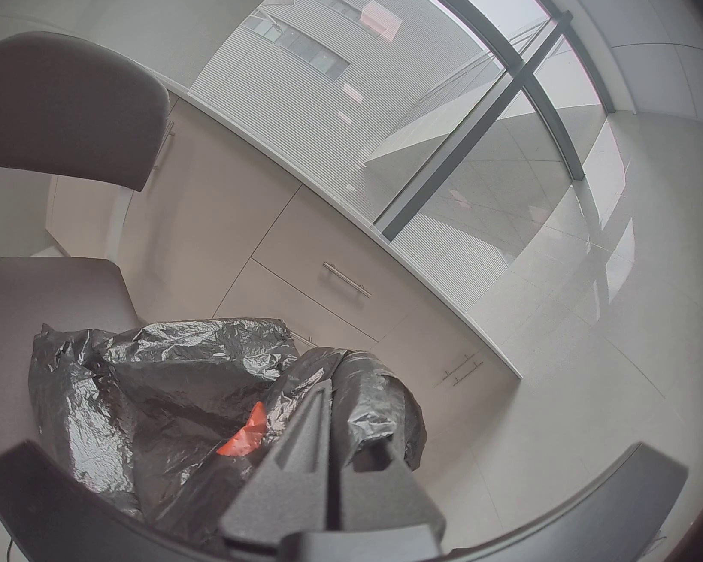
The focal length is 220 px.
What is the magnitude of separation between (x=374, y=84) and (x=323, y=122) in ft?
1.067

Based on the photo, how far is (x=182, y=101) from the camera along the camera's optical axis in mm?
324

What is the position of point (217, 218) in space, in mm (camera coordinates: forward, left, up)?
(462, 317, 149)

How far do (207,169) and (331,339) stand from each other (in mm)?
565

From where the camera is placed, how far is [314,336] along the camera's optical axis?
2.111 feet

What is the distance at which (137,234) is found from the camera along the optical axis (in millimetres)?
442

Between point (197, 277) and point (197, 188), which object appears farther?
point (197, 277)

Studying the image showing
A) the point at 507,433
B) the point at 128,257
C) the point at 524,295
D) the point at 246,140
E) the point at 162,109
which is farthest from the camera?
the point at 524,295

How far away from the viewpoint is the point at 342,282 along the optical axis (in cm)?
57.3

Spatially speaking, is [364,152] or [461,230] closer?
[364,152]

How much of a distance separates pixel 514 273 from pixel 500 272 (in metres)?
0.086

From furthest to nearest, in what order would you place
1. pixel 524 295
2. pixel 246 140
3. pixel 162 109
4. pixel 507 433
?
pixel 524 295, pixel 507 433, pixel 246 140, pixel 162 109

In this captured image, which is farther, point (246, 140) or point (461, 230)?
point (461, 230)

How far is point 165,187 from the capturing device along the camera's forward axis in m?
0.406

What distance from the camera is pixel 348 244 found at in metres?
0.529

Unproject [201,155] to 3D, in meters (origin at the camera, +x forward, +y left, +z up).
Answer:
(0.391, 0.334, 0.286)

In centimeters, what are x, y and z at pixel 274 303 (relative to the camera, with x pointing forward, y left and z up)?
(58.0, 20.7, -6.2)

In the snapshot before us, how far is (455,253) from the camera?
115.8 cm

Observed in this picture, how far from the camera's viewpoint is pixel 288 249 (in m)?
0.517

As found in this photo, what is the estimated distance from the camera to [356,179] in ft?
3.293

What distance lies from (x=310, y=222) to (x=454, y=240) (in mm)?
918

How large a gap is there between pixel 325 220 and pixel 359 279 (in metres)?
0.174

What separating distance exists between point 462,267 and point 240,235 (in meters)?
1.132
